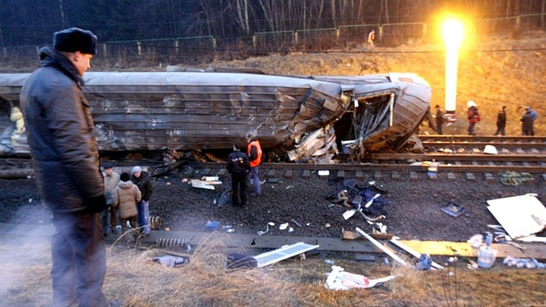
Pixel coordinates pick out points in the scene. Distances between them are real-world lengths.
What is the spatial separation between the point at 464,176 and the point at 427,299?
6172 mm

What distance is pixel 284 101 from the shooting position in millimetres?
9664

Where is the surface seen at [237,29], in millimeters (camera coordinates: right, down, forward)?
(-2482, -8600, 30172)

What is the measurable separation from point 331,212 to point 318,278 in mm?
2699

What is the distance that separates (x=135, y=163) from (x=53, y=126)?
8073 millimetres

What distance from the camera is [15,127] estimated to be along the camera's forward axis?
10430 mm

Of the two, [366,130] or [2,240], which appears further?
[366,130]

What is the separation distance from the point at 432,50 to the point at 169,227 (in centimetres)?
1808

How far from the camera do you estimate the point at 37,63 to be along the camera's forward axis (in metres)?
26.3

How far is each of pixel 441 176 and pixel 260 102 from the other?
4263 millimetres

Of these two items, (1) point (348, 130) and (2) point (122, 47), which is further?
(2) point (122, 47)

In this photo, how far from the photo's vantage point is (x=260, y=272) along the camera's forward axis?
4.62 metres

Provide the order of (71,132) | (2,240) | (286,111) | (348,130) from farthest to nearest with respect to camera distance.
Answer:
(348,130) → (286,111) → (2,240) → (71,132)

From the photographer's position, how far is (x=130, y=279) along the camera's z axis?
157 inches

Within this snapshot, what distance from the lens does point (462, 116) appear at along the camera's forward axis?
663 inches

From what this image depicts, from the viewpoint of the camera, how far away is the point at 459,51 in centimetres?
2141

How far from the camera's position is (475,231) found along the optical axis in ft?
23.6

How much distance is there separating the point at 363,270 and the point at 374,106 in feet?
18.6

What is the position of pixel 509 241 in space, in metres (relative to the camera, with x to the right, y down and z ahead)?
(3.75, 1.39, 6.87)

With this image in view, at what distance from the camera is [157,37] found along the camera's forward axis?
31.2m

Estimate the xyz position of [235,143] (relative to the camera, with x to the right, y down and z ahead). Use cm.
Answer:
(-80, -20, 911)

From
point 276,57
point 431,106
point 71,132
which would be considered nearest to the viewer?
point 71,132

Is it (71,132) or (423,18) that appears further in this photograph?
(423,18)
